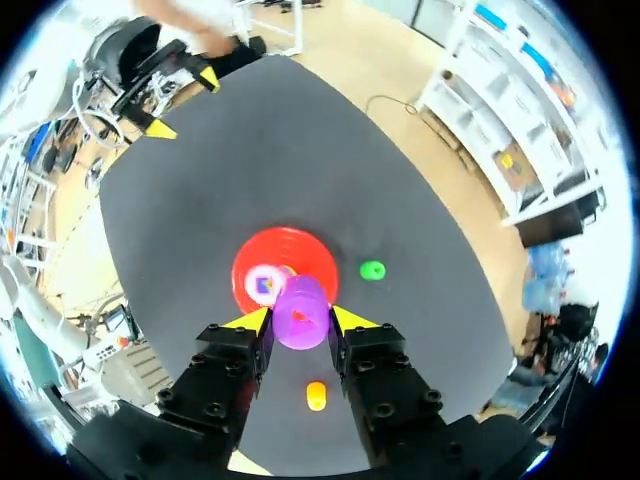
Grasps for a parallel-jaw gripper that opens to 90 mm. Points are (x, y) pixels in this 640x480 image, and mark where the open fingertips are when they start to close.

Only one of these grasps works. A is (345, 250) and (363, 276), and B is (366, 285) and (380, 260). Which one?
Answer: B

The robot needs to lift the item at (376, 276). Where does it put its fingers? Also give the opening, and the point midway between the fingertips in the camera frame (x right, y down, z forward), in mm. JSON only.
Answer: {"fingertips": [[370, 255], [370, 285]], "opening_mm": 48, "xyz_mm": [99, 58, 323]}

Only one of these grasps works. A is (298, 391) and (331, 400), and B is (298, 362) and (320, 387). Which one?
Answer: A

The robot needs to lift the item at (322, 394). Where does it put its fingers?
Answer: [[301, 395], [331, 393]]

